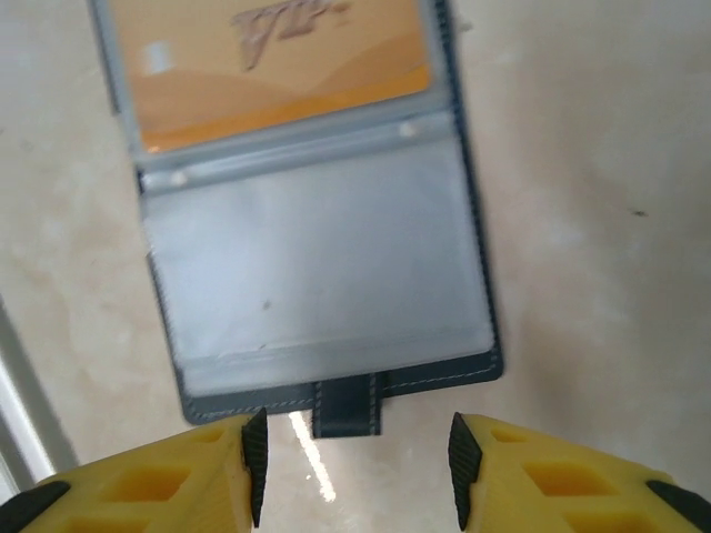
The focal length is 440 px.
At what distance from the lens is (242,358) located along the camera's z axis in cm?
14.6

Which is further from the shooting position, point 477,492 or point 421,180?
point 421,180

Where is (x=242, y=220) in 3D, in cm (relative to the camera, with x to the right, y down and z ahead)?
(-3.6, -1.6, 14.1)

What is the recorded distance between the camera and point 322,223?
13.9 centimetres

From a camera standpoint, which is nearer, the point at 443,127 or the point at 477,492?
the point at 477,492

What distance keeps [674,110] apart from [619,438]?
102mm

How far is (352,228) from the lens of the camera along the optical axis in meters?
0.138

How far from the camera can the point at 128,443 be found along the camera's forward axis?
0.153 m

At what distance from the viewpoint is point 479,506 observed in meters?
0.075

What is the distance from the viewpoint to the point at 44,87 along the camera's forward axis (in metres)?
0.141

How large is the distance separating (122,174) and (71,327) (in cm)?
5.6

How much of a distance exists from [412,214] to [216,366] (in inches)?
3.24

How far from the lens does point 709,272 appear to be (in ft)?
0.431

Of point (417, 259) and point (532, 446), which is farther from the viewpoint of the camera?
point (417, 259)

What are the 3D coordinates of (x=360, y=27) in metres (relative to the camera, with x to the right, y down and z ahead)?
(0.001, -0.069, 0.123)

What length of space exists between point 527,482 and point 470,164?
95 mm

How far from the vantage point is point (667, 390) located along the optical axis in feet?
0.446

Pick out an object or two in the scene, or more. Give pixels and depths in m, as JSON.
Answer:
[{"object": "orange credit card", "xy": [278, 78], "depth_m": 0.128}]
